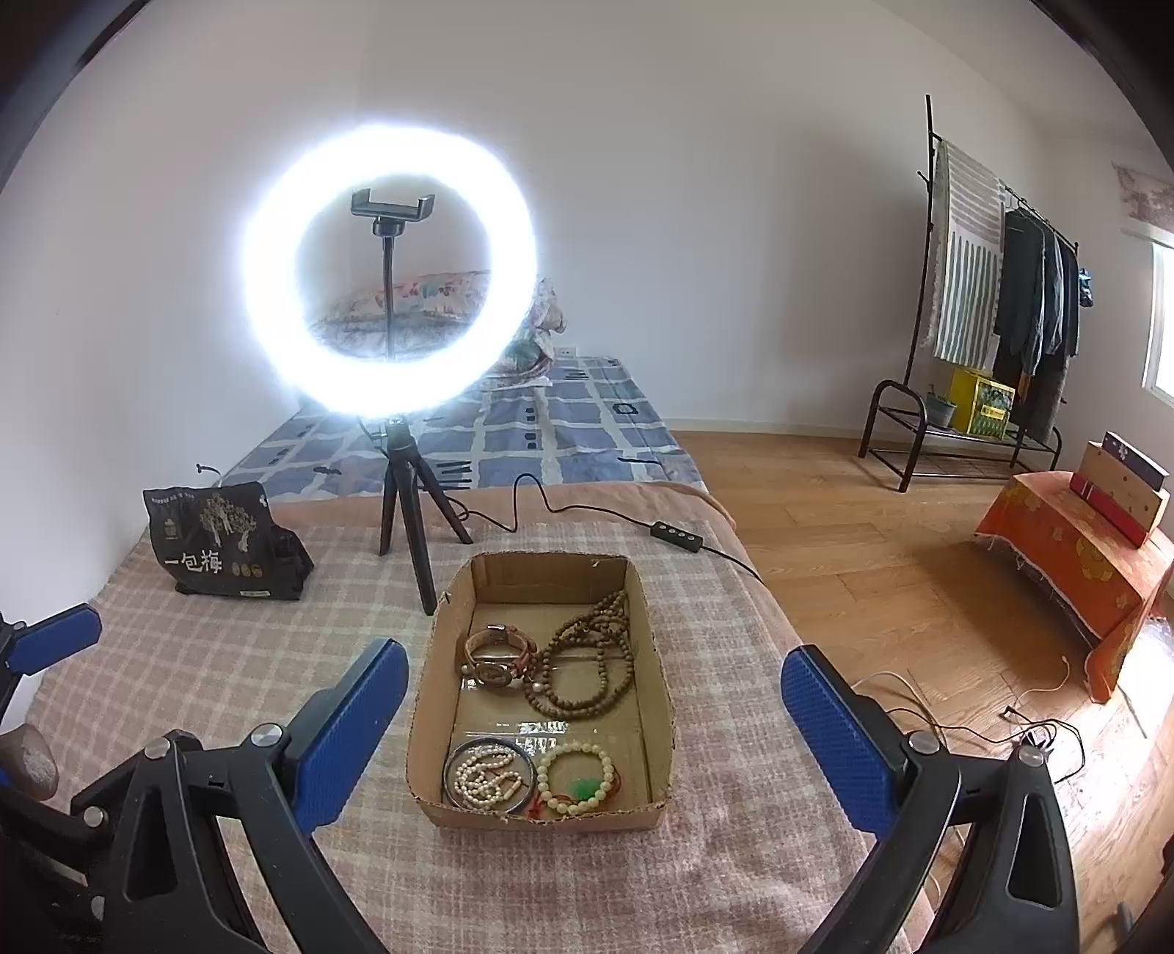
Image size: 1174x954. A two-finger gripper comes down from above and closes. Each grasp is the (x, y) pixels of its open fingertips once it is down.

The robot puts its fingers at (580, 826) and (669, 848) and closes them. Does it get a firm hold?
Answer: No

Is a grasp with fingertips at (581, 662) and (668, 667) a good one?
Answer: Yes

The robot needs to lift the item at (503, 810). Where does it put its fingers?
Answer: [[614, 669], [673, 640]]

